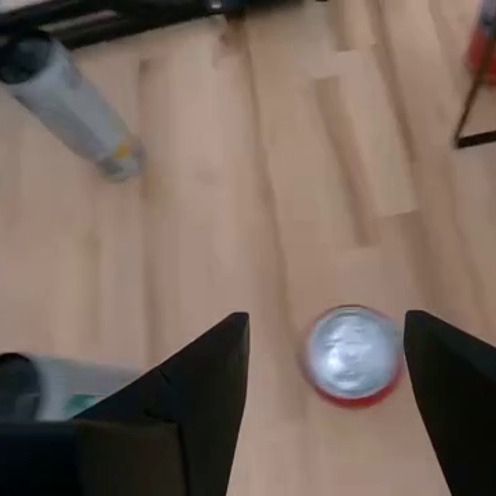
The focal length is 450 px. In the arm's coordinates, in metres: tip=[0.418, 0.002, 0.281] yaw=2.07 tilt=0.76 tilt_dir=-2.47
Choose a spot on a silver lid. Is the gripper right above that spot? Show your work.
Silver lid: pixel (354, 354)
Where the gripper would land: (352, 390)
Gap right in the picture ~ 0.002 m
Gap up in the picture ~ 0.021 m
Picture right, in the arm's axes = (cos(yaw), sin(yaw)) = (cos(2.07), sin(2.07)) = (-0.479, 0.878)
Picture up, in the arm's axes = (-sin(yaw), cos(yaw)) = (-0.878, -0.479)
Move = gap right * picture right + gap up * picture up = 0.002 * (-0.479, 0.878) + 0.021 * (-0.878, -0.479) = (-0.019, -0.008) m
New position = tip + move = (0.418, 0.002) + (-0.019, -0.008) = (0.399, -0.006) m
Length of the move = sqrt((-0.019)**2 + (-0.008)**2) = 0.021 m
Lined up (within 0.02 m)? 0.021 >= 0.02, so no
